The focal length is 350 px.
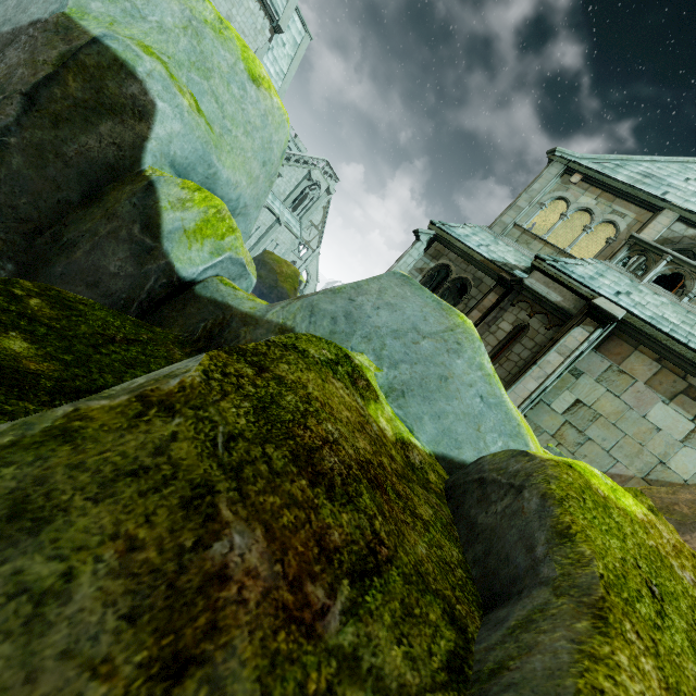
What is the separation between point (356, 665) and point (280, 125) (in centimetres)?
455

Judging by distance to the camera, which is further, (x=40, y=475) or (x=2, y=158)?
(x=2, y=158)

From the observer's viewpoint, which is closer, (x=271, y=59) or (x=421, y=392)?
(x=421, y=392)

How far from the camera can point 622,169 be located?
1434 centimetres

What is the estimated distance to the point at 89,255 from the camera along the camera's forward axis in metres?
2.51

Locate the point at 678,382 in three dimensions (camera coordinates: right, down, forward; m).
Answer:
(8.03, 0.83, 8.47)

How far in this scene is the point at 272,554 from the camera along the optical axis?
60cm

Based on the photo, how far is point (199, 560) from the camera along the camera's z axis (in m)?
0.54

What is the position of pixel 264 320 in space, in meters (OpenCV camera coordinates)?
(-0.63, -0.21, 2.65)

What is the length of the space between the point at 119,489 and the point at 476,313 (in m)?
13.3

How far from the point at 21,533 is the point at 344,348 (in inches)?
74.6

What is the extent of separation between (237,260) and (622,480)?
10.1 meters

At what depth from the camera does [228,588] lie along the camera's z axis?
0.52 m

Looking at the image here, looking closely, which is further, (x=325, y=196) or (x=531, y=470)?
(x=325, y=196)

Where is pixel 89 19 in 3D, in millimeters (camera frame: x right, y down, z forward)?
(-1838, -2341, 2477)

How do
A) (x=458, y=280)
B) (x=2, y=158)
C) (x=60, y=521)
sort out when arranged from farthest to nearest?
(x=458, y=280) > (x=2, y=158) > (x=60, y=521)

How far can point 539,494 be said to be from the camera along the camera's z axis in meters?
1.10

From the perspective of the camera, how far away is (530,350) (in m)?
9.98

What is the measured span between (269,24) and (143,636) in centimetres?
3559

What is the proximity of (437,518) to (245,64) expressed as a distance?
4.12 meters

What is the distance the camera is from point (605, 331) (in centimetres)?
914

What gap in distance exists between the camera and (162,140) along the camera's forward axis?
9.42ft

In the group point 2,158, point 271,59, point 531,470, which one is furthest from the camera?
point 271,59
